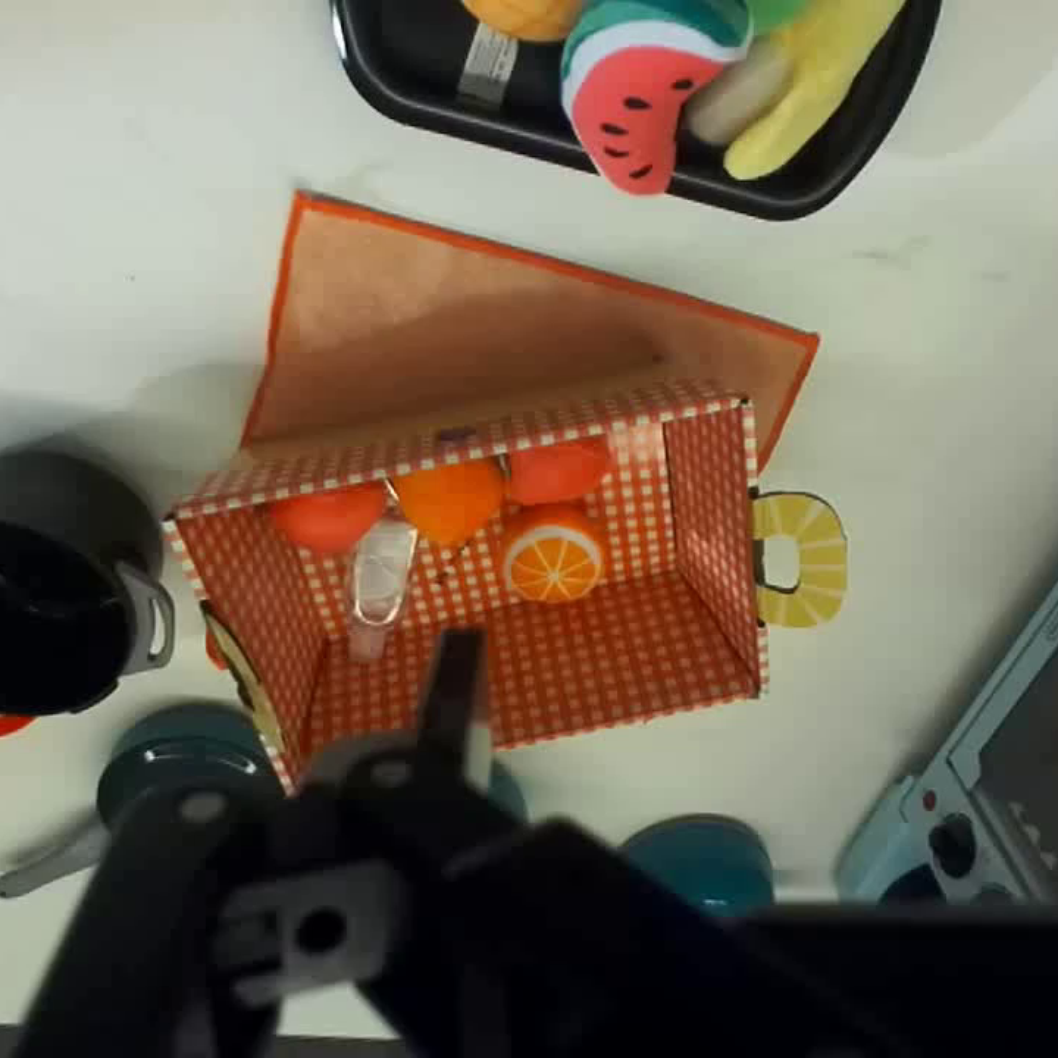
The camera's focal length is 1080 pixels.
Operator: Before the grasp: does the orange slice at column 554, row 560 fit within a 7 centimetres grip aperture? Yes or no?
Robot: yes
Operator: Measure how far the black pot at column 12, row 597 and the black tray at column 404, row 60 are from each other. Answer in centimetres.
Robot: 34.8 centimetres
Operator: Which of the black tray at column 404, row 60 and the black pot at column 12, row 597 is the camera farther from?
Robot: the black pot
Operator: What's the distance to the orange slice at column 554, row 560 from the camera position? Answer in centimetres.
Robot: 56.5 centimetres
